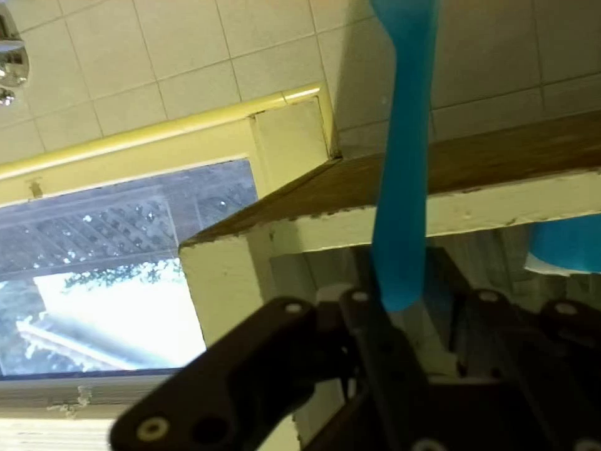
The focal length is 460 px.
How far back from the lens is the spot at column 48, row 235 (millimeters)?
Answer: 803
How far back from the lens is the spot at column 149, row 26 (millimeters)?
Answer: 582
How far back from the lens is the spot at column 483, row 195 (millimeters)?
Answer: 225
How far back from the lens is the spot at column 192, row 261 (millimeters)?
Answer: 263
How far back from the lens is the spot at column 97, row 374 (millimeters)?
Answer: 859
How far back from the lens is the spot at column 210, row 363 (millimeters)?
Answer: 98
